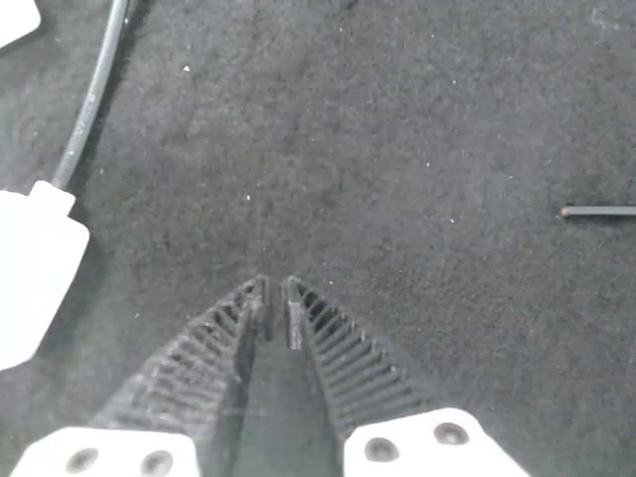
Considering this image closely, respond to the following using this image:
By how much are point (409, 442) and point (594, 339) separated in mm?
95

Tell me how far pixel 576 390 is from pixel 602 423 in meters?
0.013

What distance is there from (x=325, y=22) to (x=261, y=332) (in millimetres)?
99

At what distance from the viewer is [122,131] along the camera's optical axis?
14.8 centimetres

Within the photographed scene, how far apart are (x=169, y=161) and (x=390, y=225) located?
0.074m

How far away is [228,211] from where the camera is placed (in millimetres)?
147

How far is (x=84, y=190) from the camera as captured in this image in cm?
14.8

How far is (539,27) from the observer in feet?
0.465

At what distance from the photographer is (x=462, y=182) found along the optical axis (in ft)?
0.468

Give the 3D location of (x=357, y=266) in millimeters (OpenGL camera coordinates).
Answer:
(14, -11, -144)

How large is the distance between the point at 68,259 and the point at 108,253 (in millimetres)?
13

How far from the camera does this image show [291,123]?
14.5 centimetres

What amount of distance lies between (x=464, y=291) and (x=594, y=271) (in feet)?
0.131

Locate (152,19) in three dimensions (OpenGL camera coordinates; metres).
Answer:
(-0.052, 0.069, -0.148)

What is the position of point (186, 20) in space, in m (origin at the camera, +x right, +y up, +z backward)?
(-0.041, 0.069, -0.147)

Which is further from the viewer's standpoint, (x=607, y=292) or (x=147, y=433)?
(x=607, y=292)

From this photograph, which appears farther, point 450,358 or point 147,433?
point 450,358

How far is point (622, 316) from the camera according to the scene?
0.456 ft

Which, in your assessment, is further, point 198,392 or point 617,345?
point 617,345

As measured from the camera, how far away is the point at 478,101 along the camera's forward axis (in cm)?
14.3

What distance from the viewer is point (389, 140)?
144 mm
